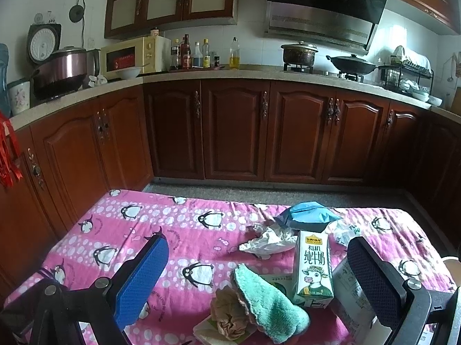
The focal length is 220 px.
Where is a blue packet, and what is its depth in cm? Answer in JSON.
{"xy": [310, 216], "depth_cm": 37.7}
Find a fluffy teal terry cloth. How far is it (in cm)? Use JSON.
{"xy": [281, 319], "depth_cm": 19.7}
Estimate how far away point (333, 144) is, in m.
1.311
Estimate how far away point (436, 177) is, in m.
1.115
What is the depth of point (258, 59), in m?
1.501
